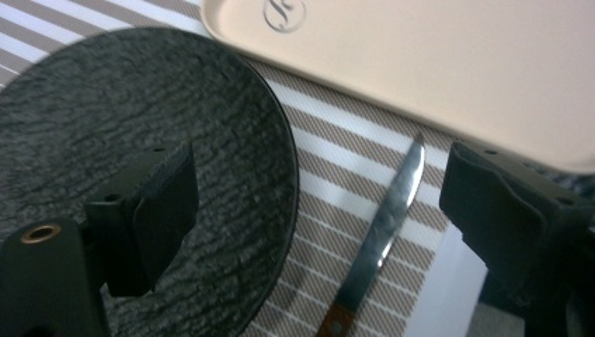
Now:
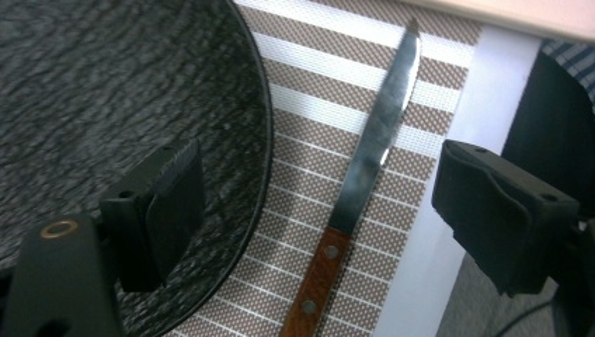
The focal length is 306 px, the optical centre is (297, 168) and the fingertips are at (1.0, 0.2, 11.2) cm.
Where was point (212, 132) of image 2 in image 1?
[242, 202]
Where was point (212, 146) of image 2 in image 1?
[240, 214]
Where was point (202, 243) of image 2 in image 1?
[216, 302]
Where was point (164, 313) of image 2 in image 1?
out of view
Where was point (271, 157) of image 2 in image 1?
[293, 231]
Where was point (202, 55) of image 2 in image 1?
[245, 137]
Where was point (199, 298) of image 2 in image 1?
out of view
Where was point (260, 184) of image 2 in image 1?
[280, 254]
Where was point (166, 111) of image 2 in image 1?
[204, 177]
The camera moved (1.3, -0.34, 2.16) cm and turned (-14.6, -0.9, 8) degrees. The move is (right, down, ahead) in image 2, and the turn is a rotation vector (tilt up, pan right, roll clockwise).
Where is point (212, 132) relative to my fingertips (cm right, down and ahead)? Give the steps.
Match in image 1: (242, 202)
Lens distortion: small
Without the rotation = (242, 202) rotated by (14.6, 0.9, -8) degrees = (247, 131)
Shift in x = 247 - 212 = 35 px
Pixels from centre = 247 - 297 = -50 px
Depth = (focal length * move right - pixels from centre * move ahead) / shift = (306 * 1.3 - (-50) * 2.16) / 35 = (397.8 - (-108)) / 35 = 505.8 / 35 = 14.5 cm
Right of the camera = (x - centre x) * depth / focal length = (212 - 297) * 14.5 / 306 = -4.0 cm
Down from the camera = (y - centre y) * depth / focal length = (132 - 168) * 14.5 / 306 = -1.7 cm
From the fingertips = (right, down, depth) - fingertips = (-4.0, -1.7, 14.5) - (1.0, 0.2, 11.2) = (-5.0, -1.9, 3.3) cm
Between the fingers? no
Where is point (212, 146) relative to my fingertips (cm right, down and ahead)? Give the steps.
Match in image 1: (240, 214)
Lens distortion: small
Without the rotation = (240, 214) rotated by (14.6, 0.9, -8) degrees = (247, 143)
Shift in x = 247 - 212 = 35 px
Pixels from centre = 247 - 297 = -50 px
Depth = (focal length * move right - pixels from centre * move ahead) / shift = (306 * 1.3 - (-50) * 2.16) / 35 = (397.8 - (-108)) / 35 = 505.8 / 35 = 14.5 cm
Right of the camera = (x - centre x) * depth / focal length = (212 - 297) * 14.5 / 306 = -4.0 cm
Down from the camera = (y - centre y) * depth / focal length = (146 - 168) * 14.5 / 306 = -1.0 cm
From the fingertips = (right, down, depth) - fingertips = (-4.0, -1.0, 14.5) - (1.0, 0.2, 11.2) = (-5.0, -1.2, 3.3) cm
Between the fingers? no
